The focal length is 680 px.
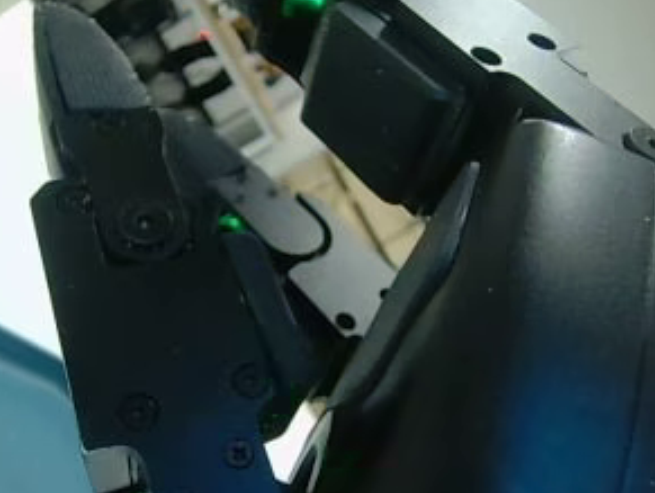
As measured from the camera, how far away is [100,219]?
0.081m

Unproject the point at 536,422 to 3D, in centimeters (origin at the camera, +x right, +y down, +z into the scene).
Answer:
(1.8, 1.5, 5.8)

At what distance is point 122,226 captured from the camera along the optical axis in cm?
8.0

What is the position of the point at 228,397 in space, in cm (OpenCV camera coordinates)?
(-1.1, 1.7, 7.5)

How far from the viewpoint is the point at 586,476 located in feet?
0.186

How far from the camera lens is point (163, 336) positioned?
0.251ft

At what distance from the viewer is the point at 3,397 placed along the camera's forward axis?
0.268 metres

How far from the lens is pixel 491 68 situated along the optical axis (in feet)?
0.299

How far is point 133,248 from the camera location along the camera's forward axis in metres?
0.080

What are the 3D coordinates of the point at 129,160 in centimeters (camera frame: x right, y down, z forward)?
(-2.5, -1.1, 8.6)

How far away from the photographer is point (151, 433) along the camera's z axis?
0.071 metres

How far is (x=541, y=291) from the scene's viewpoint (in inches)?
2.48

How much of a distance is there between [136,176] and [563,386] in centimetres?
5.5
